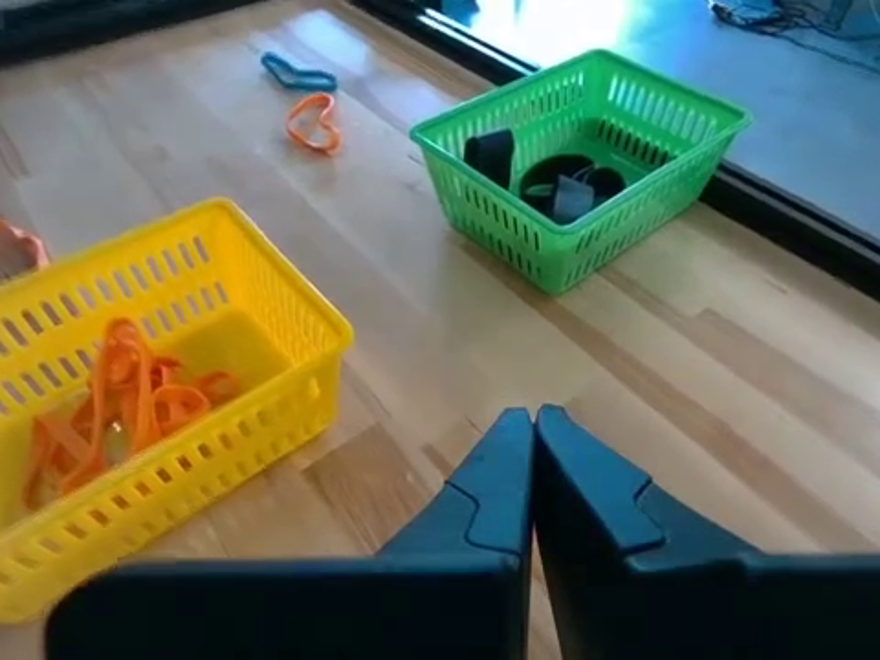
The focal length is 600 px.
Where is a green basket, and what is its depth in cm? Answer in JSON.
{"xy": [598, 109], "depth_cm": 38.1}
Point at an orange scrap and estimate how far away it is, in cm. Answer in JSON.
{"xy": [142, 396], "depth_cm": 21.8}
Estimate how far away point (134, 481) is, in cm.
18.2
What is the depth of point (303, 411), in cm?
22.4
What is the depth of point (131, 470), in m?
0.174
